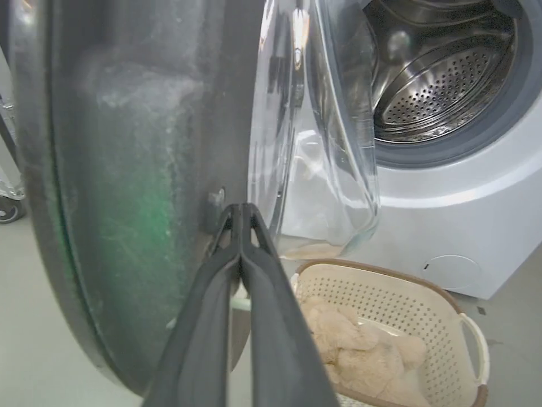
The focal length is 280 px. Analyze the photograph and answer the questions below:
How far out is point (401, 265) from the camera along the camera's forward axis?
0.66m

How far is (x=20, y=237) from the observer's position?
2.495ft

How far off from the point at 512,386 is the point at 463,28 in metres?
0.78

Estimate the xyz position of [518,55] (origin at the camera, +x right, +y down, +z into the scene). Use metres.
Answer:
(0.365, -0.218, 0.411)

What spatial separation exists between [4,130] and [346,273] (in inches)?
33.90

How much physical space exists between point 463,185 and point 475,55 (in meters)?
0.39

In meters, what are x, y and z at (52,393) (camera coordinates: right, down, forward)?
(-0.406, 0.355, 0.472)

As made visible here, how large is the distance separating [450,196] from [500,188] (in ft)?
0.25

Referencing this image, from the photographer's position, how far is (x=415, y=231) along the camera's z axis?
23.49 inches

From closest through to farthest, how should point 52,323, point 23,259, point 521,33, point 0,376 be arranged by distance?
point 521,33 < point 0,376 < point 52,323 < point 23,259

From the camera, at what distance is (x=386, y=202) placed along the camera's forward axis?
1.889 ft

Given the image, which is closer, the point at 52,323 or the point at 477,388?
the point at 477,388

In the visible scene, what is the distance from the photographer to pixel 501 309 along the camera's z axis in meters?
0.68

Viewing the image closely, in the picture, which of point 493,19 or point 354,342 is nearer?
point 354,342

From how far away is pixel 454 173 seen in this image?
1.710 feet

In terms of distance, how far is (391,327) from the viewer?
1.962ft

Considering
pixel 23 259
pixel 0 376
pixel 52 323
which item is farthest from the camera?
pixel 23 259

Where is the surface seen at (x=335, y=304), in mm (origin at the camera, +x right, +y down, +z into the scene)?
(135, 214, 602)

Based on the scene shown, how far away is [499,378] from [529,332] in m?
0.16

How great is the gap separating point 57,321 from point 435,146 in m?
0.86

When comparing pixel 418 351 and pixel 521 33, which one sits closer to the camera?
pixel 521 33

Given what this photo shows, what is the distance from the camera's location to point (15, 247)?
728 mm

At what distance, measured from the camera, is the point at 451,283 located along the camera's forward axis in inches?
25.82
